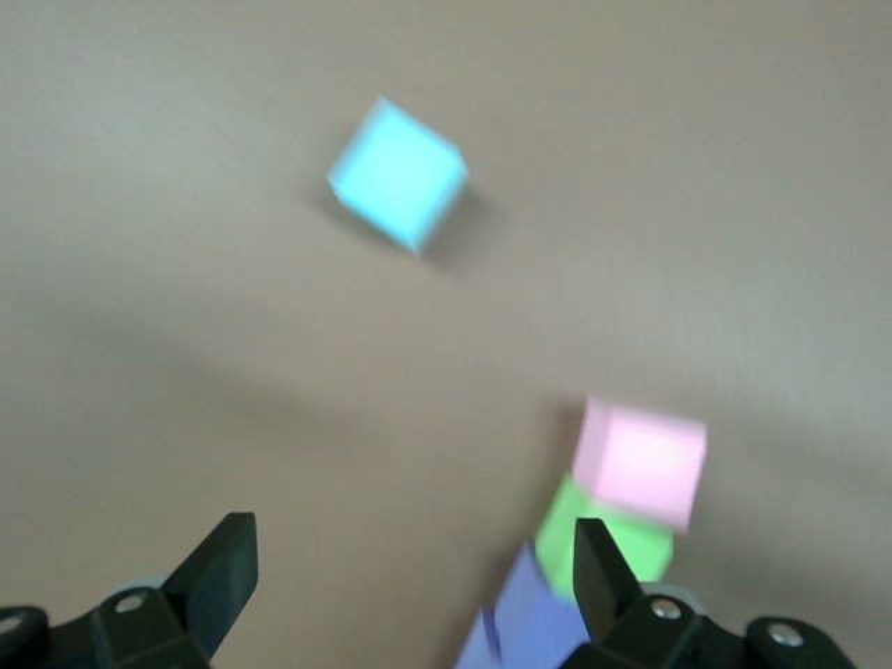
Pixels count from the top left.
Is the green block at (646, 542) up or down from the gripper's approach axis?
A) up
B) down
B

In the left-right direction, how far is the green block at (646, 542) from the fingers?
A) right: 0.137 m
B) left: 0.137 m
A

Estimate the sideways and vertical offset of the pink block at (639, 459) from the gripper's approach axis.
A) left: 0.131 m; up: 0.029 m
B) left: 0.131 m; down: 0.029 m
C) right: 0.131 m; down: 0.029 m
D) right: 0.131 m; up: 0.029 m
C

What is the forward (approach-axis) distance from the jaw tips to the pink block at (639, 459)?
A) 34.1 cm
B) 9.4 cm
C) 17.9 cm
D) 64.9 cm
C

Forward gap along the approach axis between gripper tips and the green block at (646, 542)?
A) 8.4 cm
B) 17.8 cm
B

